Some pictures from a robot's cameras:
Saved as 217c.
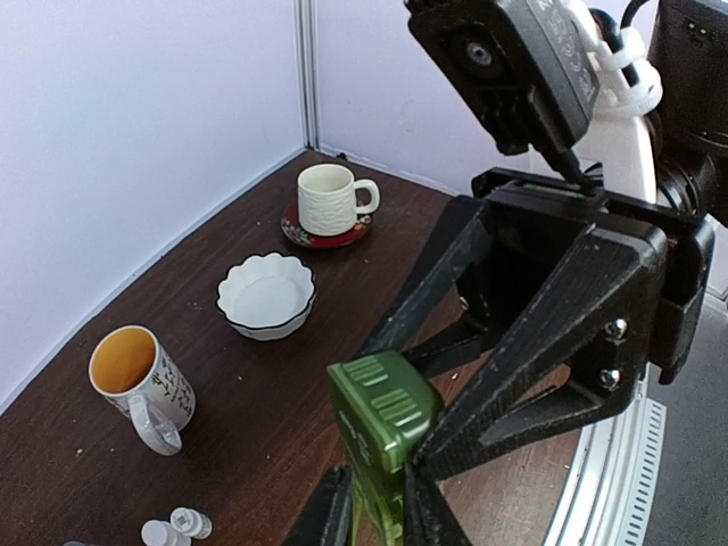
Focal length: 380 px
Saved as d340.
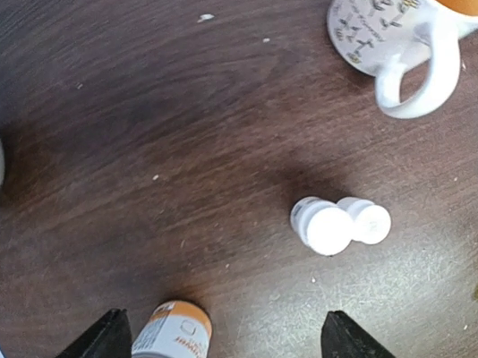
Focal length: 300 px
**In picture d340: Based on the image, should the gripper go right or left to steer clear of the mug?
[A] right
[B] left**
B

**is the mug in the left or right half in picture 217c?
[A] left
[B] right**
A

